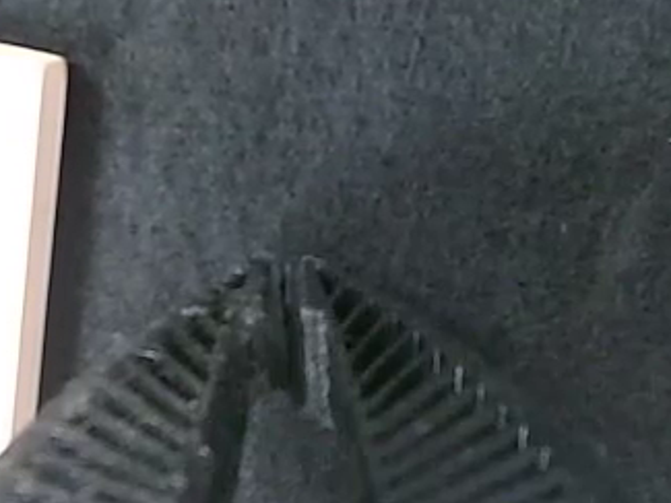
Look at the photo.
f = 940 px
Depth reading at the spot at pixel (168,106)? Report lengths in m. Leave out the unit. 0.119
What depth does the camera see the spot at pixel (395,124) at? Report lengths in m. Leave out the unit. 0.118
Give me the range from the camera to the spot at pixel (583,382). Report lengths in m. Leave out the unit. 0.126
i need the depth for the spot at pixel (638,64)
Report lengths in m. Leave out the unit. 0.114
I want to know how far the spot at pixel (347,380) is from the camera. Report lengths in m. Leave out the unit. 0.105
